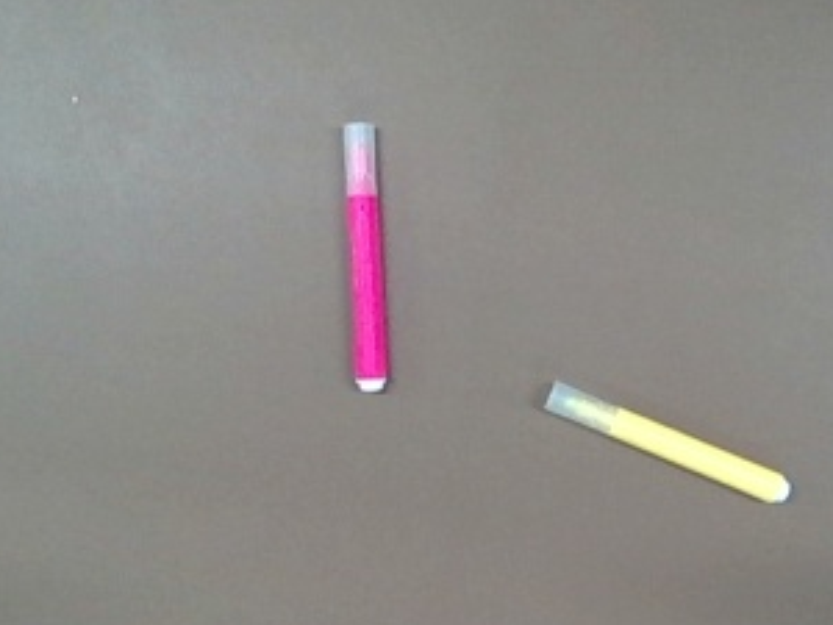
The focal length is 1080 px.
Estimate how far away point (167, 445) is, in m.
0.56
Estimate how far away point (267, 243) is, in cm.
55.0
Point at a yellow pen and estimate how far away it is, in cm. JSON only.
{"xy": [673, 448], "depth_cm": 55.5}
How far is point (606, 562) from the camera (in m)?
0.57
